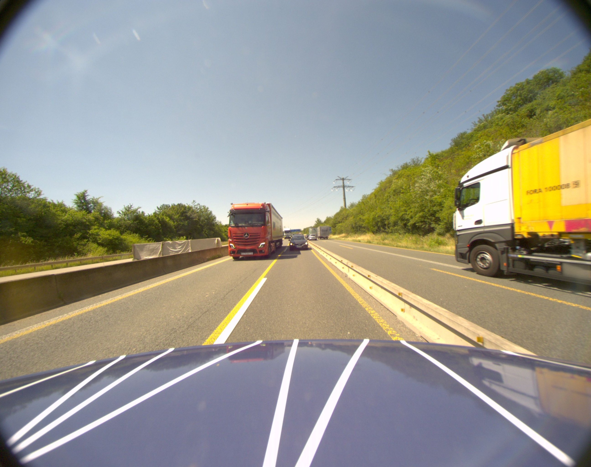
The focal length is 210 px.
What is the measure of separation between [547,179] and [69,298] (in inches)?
475

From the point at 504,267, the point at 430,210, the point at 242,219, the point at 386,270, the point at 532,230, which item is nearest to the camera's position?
the point at 532,230

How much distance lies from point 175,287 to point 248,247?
5.98m

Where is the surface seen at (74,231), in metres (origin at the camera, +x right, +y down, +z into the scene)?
(-30.57, -0.57, 28.58)

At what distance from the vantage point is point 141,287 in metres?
7.37

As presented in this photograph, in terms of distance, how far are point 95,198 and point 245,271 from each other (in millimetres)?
40170

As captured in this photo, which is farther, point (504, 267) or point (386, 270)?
point (386, 270)

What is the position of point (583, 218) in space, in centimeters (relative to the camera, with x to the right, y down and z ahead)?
(575, -34, 417)

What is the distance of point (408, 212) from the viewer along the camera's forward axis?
22849 mm

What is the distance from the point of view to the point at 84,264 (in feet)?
75.9

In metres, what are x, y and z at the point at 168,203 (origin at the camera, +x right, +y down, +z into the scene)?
(-39.52, -9.79, 63.80)

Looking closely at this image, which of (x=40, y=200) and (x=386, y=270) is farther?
(x=40, y=200)

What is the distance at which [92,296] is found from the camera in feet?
19.6

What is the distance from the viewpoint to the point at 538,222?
499 centimetres

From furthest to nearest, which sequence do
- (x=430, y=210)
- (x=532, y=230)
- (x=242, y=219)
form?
(x=430, y=210), (x=242, y=219), (x=532, y=230)

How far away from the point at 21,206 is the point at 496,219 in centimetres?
4385

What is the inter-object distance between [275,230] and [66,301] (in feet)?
44.1

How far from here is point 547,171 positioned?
4.73m

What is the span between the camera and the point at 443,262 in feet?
33.2

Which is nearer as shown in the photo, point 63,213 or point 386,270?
point 386,270

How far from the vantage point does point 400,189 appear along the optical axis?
30966mm

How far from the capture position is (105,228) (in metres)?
33.1

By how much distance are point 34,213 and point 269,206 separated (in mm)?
31144
